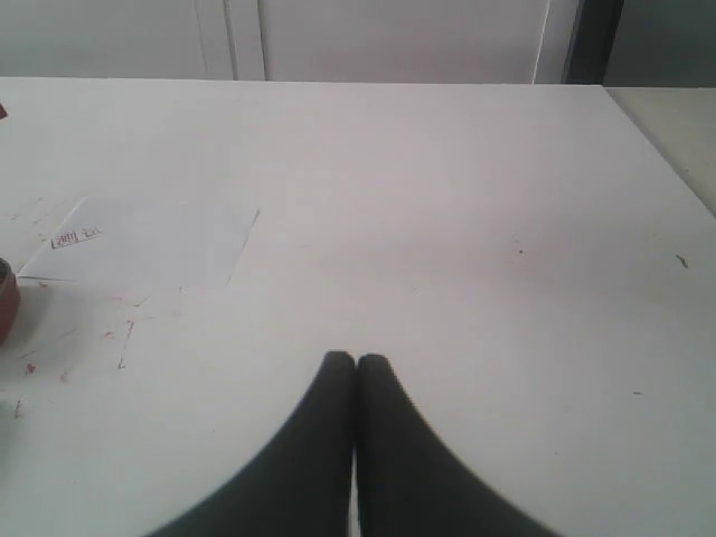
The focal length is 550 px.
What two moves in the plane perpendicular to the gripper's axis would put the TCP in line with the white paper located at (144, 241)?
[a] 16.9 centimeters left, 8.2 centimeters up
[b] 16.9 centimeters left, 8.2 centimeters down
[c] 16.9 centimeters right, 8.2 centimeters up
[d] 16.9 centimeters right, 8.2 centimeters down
b

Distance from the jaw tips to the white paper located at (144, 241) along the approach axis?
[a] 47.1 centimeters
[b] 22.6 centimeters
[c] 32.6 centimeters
c

